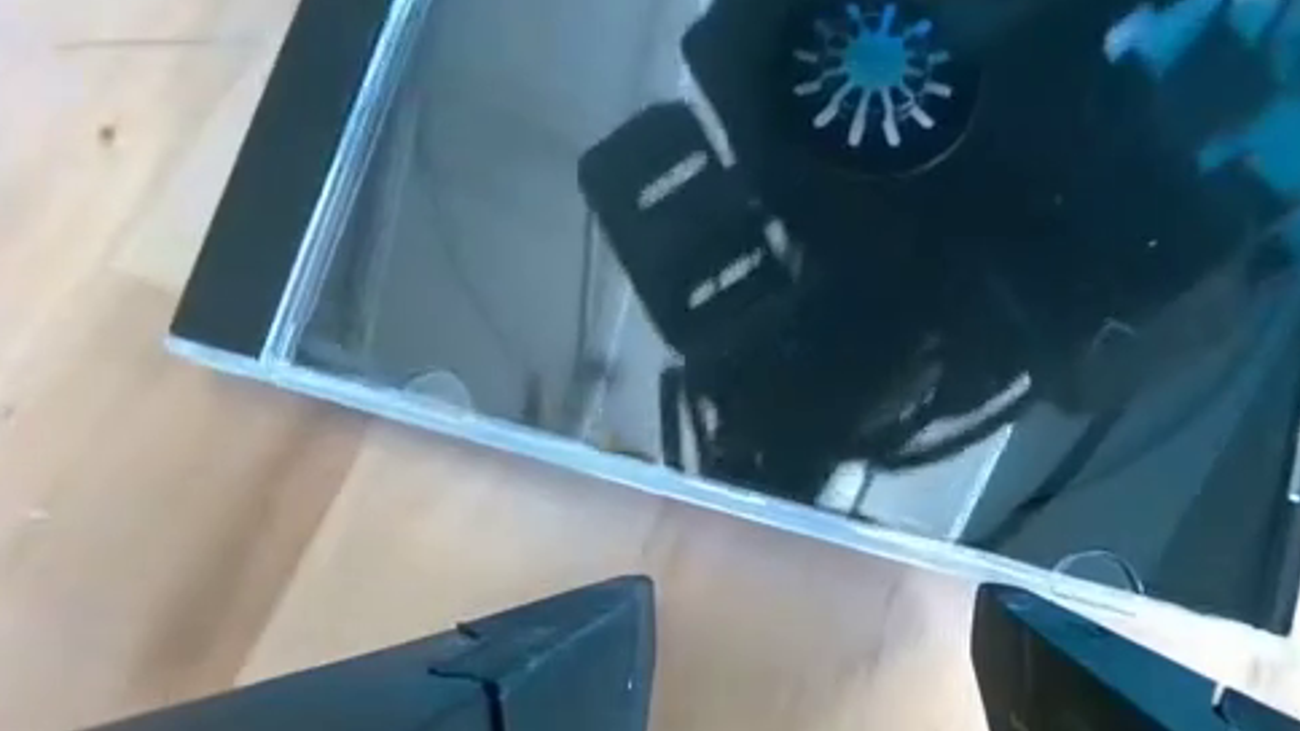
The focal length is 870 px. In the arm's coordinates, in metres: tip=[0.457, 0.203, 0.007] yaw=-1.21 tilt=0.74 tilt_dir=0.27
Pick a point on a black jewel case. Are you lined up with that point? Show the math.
Black jewel case: pixel (863, 275)
Going straight down, the gripper lands at: (816, 620)
Gap right in the image ~ 0.007 m
Gap up in the image ~ 0.050 m
Image right, in the arm's axes = (cos(yaw), sin(yaw)) = (cos(-1.21), sin(-1.21)) = (0.353, -0.936)
Image up, in the arm's axes = (-sin(yaw), cos(yaw)) = (0.936, 0.353)
Move = gap right * image right + gap up * image up = 0.007 * (0.353, -0.936) + 0.050 * (0.936, 0.353) = (0.049, 0.011) m
Target = tip + move = (0.457, 0.203) + (0.049, 0.011) = (0.506, 0.214) m
Length of the move = sqrt(0.049**2 + 0.011**2) = 0.050 m
Lined up (within 0.02 m)? 0.050 >= 0.02, so no
